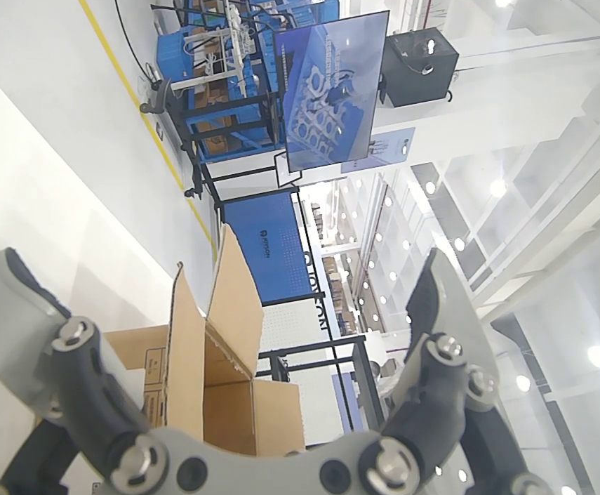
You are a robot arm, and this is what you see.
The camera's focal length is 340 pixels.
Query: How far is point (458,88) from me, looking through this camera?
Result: About 3.735 meters.
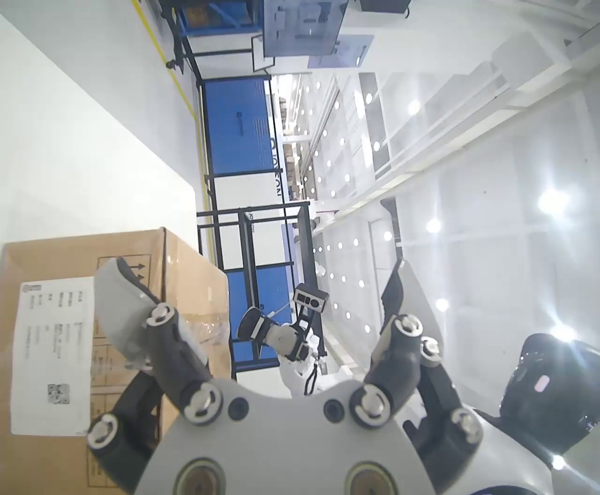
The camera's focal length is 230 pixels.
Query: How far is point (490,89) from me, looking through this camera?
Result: About 3.182 meters.
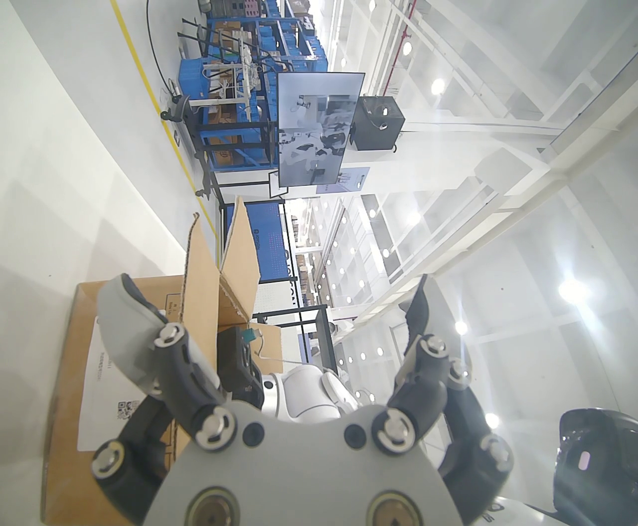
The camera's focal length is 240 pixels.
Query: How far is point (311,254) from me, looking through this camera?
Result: About 6.377 meters.
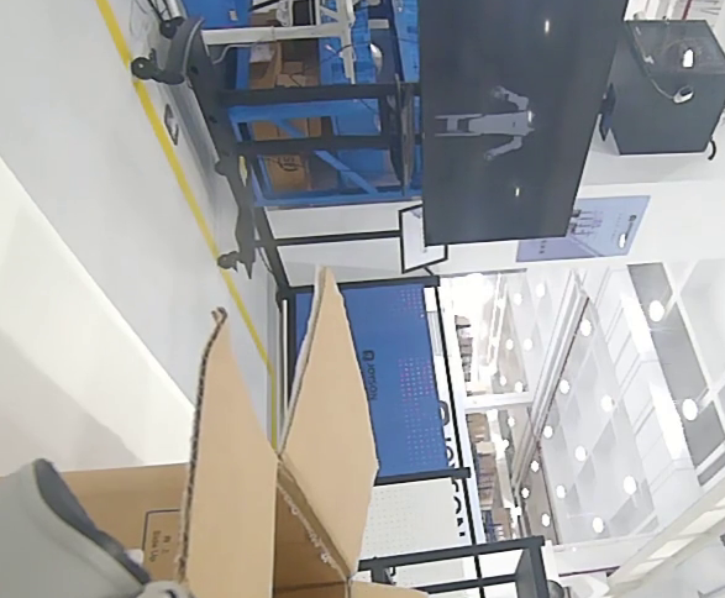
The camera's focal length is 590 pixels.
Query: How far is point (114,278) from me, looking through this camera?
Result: About 2.058 meters.
